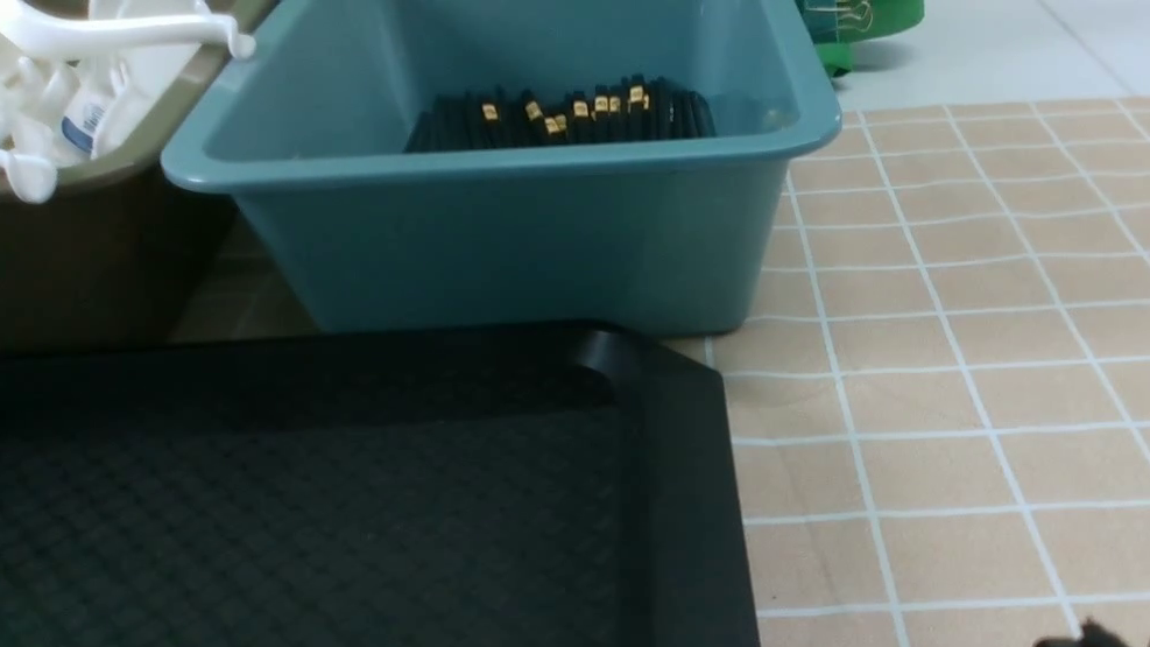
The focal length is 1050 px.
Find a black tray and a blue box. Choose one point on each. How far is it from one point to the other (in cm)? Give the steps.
Black tray: at (309, 560), depth ≈ 31.8 cm
Blue box: at (506, 222), depth ≈ 36.4 cm
Gap in the image plane ≈ 12.1 cm
Depth gap = 36.4 - 31.8 = 4.6 cm
Total distance = √(gap in the image plane² + depth gap²) = √(12.1² + 4.6²) = 12.9 cm
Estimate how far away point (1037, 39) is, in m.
0.705
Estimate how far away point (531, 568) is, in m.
0.314
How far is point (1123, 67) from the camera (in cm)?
66.0
